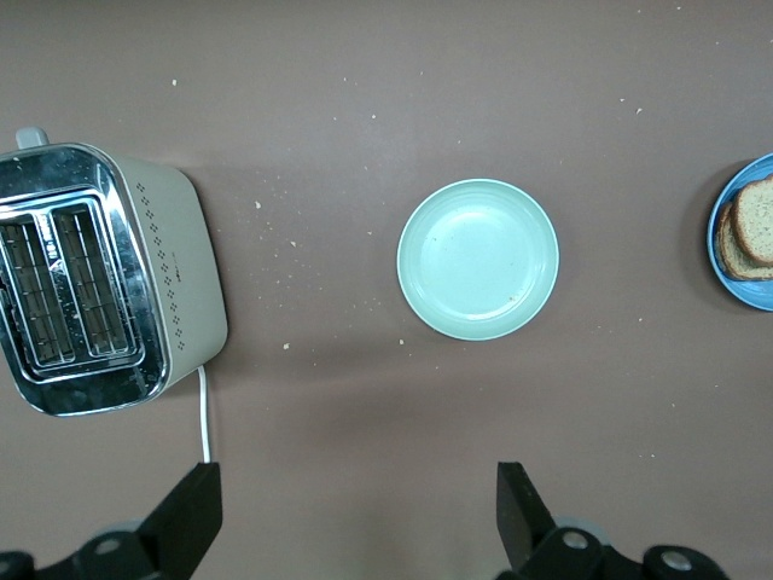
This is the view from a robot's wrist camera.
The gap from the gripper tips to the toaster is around 38.5 cm.
